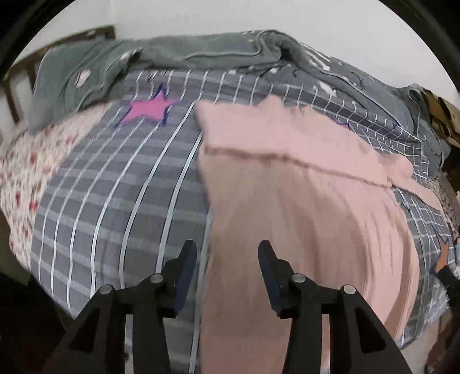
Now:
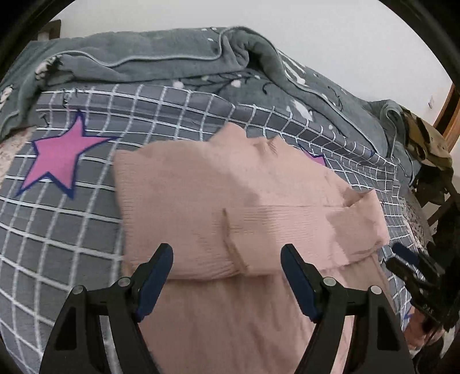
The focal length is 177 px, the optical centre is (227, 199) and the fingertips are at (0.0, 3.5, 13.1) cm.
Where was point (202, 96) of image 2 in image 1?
[250, 78]
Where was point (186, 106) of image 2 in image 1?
[239, 85]
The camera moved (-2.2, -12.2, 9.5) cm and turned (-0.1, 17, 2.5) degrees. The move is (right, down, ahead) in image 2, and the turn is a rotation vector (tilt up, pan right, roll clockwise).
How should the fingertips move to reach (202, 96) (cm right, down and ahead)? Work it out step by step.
Same point in image 1: (250, 78)
Lens distortion: too large to triangulate
Depth ≈ 26.5 cm
Right of the camera ≈ -4.2 cm
Down from the camera ≈ -17.7 cm
Offset = (right, down, depth) − fingertips = (-4.2, -17.7, 26.5) − (0.0, 3.5, 13.1) = (-4.2, -21.2, 13.4) cm
Is that point where the fingertips would close? no
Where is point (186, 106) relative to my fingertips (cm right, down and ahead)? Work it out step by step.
Same point in image 1: (239, 85)
Lens distortion: too large to triangulate
Depth ≈ 26.0 cm
Right of the camera ≈ -6.8 cm
Down from the camera ≈ -15.5 cm
Offset = (right, down, depth) − fingertips = (-6.8, -15.5, 26.0) − (0.0, 3.5, 13.1) = (-6.8, -19.0, 12.9) cm
Is that point where the fingertips would close? no
